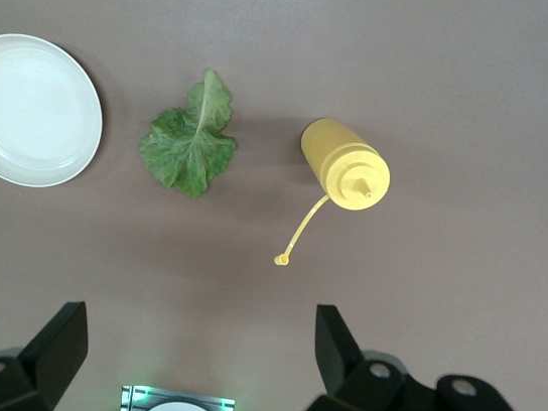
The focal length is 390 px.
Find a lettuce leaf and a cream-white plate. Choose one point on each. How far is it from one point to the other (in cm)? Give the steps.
Lettuce leaf: pixel (190, 141), depth ≈ 51.4 cm
Cream-white plate: pixel (24, 110), depth ≈ 52.1 cm
Difference in the image plane ≈ 22.9 cm
Depth difference = 52.1 - 51.4 = 0.7 cm
Straight-line distance = √(difference in the image plane² + depth difference²) = √(22.9² + 0.7²) = 22.9 cm
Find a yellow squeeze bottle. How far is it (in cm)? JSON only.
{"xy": [345, 163], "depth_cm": 37.0}
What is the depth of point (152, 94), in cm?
51.6
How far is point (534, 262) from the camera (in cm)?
57.6
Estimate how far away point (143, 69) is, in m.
0.506
